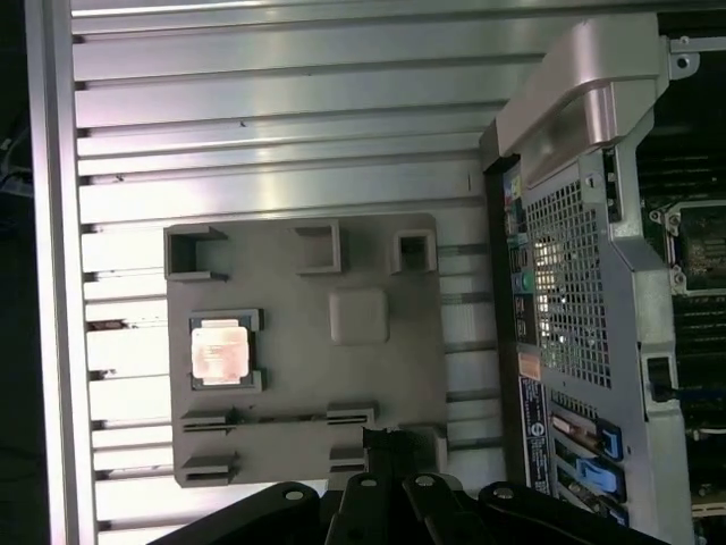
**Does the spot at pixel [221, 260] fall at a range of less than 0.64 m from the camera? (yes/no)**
Yes.

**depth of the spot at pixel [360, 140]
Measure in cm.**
~37.2 cm.

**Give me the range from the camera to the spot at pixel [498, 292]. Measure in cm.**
~35.2 cm.

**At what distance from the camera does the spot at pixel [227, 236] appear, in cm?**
~35.9 cm.

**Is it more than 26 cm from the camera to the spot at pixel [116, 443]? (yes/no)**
Yes.

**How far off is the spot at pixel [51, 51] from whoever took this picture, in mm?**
~371 mm.

